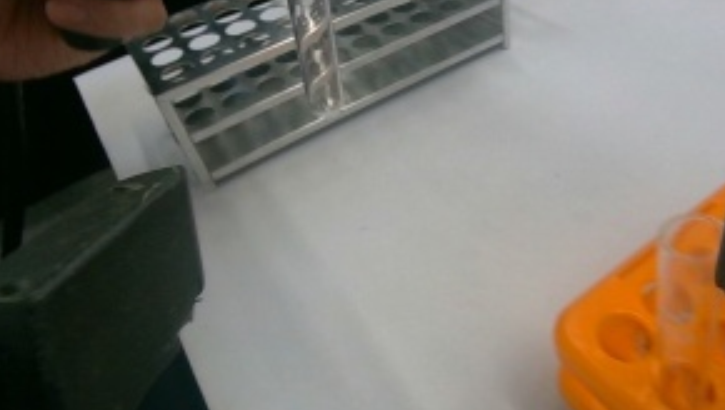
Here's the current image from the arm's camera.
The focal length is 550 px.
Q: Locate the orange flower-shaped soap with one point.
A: I can't tell, because I don't see any orange flower-shaped soap.
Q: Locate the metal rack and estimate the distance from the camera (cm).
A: (x=391, y=3), 33.7 centimetres
